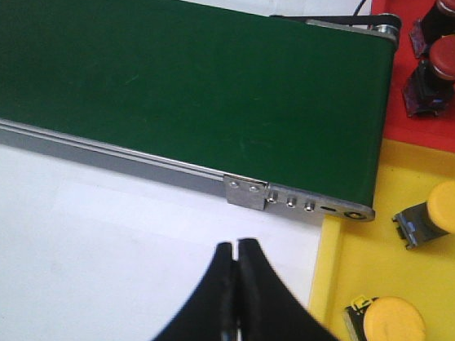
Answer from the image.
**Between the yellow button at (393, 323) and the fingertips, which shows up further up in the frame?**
The fingertips

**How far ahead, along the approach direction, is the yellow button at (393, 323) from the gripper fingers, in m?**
0.105 m

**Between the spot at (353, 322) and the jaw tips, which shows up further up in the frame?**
The jaw tips

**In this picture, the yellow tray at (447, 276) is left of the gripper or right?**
Right

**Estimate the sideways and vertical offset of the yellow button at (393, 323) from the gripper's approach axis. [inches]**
3.8 in to the right, 4.4 in down

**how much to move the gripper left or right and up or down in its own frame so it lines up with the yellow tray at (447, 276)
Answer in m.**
0.171 m to the right, 0.134 m down

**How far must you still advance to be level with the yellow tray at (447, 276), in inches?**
7.2 in

